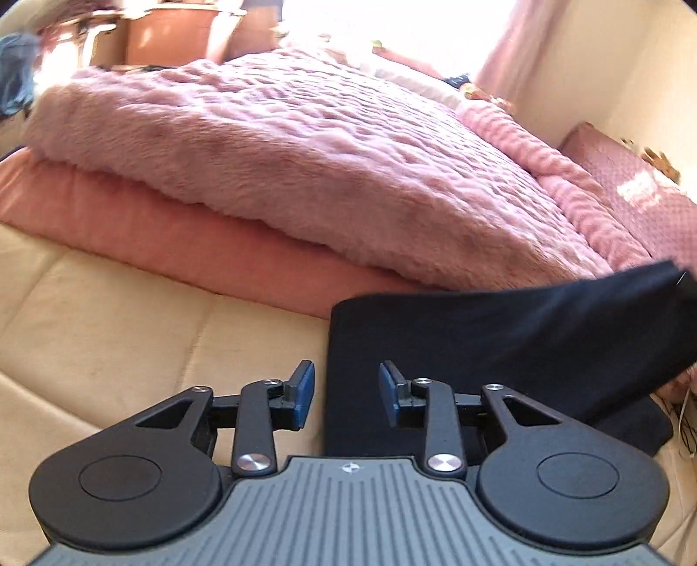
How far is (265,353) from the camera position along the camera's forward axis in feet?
0.933

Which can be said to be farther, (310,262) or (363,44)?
(363,44)

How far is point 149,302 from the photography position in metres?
0.278

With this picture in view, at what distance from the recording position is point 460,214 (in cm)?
38.3

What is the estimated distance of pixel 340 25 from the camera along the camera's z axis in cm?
165.0

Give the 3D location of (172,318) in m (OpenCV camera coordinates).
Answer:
(-0.168, 0.027, 0.278)

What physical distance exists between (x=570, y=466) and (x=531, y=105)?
2544 mm

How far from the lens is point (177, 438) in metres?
0.063

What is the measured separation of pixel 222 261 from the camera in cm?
32.3

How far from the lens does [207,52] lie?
1171mm

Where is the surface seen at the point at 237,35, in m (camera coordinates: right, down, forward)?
(-0.650, -1.464, 1.368)

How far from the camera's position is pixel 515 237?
0.402 meters

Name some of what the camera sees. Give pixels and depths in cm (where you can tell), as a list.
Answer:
- pants (458,348)
- pink blanket (282,152): 30.8 cm

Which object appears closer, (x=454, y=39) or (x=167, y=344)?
(x=167, y=344)

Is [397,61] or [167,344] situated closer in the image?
[167,344]

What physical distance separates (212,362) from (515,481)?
0.258 meters

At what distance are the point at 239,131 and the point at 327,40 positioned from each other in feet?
6.139

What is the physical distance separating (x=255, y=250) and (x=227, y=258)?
3.2cm
